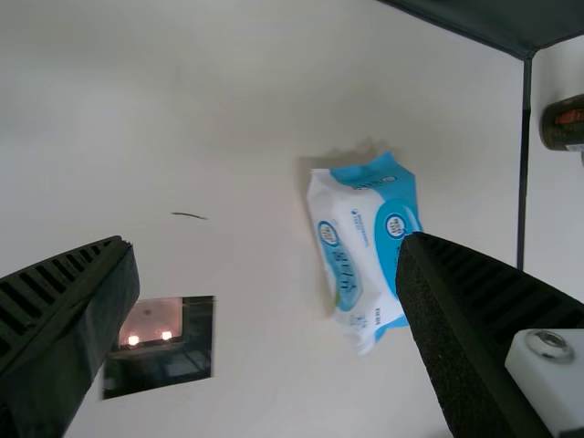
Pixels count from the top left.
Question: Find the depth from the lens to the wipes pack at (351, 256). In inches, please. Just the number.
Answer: 9.9

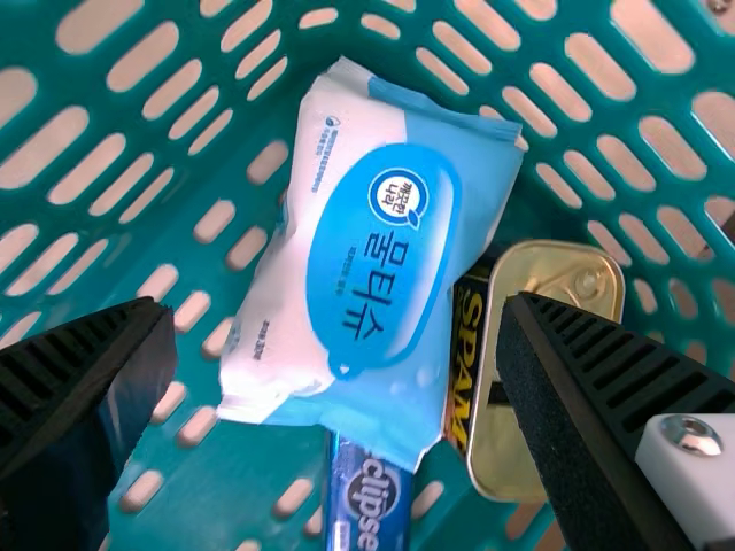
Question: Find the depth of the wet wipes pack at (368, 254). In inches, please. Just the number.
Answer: 5.9

